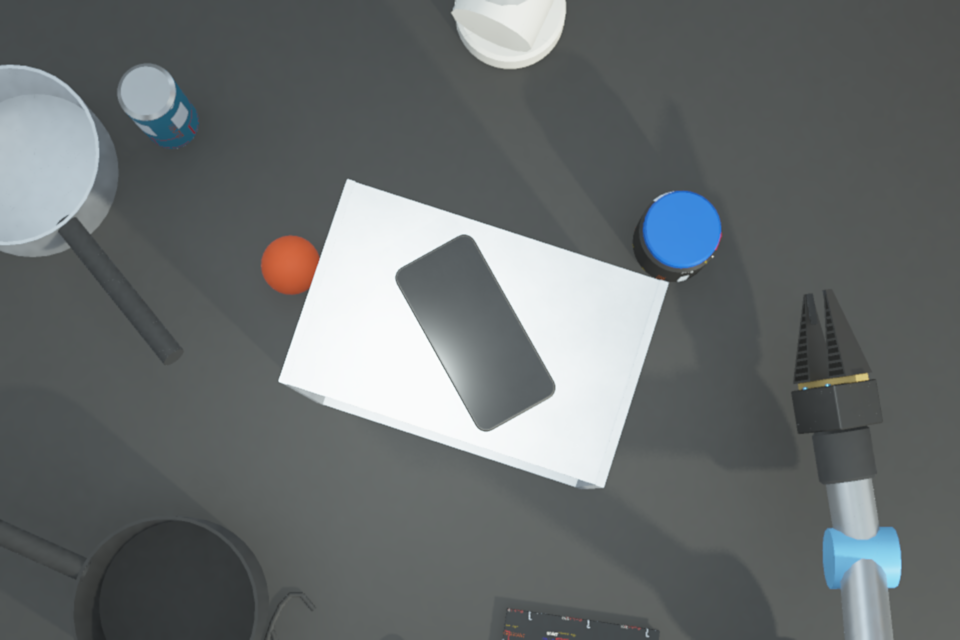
The range from the camera to the can at x=158, y=106 is 1.52 meters.
Relative to the camera, the phone at x=475, y=333 sits at a depth of 1.32 meters.
The camera depth at the ball at x=290, y=264 is 1.59 meters.
